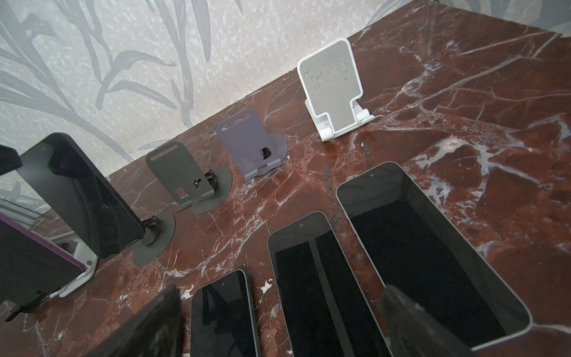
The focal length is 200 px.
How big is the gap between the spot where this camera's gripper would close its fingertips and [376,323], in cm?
10.8

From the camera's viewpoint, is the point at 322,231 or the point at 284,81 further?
the point at 284,81

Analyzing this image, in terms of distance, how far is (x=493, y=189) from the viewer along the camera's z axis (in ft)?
0.572

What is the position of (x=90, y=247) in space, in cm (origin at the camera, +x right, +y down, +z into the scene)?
(-24.4, 8.2, 26.2)

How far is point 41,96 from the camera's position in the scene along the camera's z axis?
434 millimetres

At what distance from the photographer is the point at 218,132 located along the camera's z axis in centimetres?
25.5

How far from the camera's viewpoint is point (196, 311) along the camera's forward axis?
217mm

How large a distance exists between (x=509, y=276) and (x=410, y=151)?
12.7cm

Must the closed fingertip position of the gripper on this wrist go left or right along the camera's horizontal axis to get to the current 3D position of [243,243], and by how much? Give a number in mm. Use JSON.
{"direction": "left", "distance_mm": 42}

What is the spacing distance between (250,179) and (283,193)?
6.5 centimetres

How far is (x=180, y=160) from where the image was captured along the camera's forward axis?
261 mm

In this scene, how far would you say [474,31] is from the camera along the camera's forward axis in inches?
11.31

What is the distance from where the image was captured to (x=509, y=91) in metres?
0.218

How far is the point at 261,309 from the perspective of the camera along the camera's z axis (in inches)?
7.88

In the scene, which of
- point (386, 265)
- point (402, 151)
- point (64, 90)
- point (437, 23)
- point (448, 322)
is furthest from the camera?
point (64, 90)

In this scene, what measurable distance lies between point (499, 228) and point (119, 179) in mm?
670

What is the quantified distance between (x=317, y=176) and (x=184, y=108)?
0.410 meters

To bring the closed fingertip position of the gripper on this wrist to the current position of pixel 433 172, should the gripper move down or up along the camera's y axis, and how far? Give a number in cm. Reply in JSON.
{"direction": "up", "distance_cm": 5.8}

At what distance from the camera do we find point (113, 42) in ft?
1.299

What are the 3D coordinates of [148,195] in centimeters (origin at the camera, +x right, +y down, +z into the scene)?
(-25.9, 2.8, 40.4)

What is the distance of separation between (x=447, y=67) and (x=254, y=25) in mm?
351

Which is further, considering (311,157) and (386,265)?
(311,157)

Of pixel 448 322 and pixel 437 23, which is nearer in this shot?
pixel 448 322

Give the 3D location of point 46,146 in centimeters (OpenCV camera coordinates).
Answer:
(-26.3, -3.6, 22.8)

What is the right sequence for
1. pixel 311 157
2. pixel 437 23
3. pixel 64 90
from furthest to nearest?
1. pixel 64 90
2. pixel 437 23
3. pixel 311 157

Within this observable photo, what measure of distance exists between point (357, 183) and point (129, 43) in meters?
0.497

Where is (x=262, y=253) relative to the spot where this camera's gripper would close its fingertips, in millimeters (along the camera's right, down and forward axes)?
(-17, 29, 138)
